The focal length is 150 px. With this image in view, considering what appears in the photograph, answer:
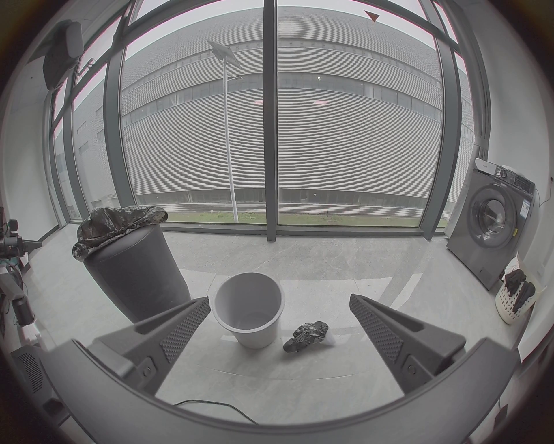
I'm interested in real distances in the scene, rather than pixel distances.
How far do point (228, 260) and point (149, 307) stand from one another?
1.170ft

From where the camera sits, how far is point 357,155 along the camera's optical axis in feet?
1.901

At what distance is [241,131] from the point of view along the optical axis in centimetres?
57.0

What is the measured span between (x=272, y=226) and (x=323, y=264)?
10.60 inches

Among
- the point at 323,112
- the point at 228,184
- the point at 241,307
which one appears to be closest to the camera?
the point at 241,307

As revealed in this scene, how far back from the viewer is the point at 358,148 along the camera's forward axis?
0.566m

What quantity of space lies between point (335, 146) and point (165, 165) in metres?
0.862

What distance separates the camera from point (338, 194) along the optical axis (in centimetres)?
67.0

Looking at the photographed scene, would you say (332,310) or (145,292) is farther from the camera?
(332,310)

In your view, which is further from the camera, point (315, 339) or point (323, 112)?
point (323, 112)

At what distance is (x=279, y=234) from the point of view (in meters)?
0.732

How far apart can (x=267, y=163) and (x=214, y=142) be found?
284 millimetres

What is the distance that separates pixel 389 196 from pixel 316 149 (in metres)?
0.448

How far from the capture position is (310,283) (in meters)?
0.484

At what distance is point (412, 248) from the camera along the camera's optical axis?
58.6 centimetres

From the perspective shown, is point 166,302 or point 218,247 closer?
point 166,302

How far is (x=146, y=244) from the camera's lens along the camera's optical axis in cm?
24.6

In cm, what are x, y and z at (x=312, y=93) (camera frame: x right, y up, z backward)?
(14.3, 52.1, -48.1)

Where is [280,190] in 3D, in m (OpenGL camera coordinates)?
(0.016, 0.150, -0.687)

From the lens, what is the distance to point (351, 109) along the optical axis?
0.491m

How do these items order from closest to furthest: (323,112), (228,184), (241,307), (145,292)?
1. (145,292)
2. (241,307)
3. (323,112)
4. (228,184)

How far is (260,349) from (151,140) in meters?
1.104

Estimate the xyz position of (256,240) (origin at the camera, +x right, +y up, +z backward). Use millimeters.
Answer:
(-94, -84, -708)
